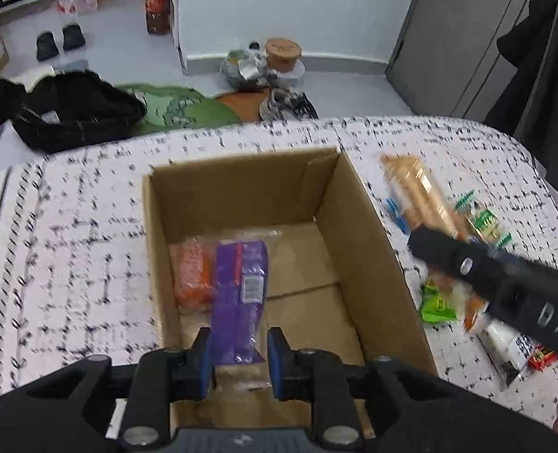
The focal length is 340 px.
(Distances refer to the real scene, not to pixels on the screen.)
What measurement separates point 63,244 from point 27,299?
0.066 metres

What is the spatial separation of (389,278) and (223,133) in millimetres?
257

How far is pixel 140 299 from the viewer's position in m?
0.267

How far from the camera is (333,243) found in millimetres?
304

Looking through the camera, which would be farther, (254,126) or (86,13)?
(86,13)

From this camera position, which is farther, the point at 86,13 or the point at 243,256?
the point at 86,13

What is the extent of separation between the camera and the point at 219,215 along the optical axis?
0.287 metres

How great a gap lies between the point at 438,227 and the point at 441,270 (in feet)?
0.098

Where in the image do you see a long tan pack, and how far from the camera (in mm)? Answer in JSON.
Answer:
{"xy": [419, 191], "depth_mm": 165}

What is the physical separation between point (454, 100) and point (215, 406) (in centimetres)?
130.6

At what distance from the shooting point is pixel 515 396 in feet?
0.839

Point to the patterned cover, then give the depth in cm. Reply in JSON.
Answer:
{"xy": [70, 233], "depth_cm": 29.1}

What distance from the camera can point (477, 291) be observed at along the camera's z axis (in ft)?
0.376

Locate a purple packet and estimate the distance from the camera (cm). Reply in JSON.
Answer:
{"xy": [240, 297], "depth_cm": 25.2}

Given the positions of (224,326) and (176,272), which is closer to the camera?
(224,326)

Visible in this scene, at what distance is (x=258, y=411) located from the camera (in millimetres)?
229

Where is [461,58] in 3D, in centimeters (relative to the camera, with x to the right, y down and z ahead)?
(69.4, -63.1, 102.4)

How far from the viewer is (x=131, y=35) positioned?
1384mm

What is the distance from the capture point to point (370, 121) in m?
0.440

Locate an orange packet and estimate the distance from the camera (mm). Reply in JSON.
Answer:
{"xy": [192, 276], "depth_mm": 261}

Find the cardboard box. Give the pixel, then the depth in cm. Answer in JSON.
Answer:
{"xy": [373, 242], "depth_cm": 24.1}

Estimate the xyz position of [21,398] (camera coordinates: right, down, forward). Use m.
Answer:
(-0.058, 0.039, 0.053)
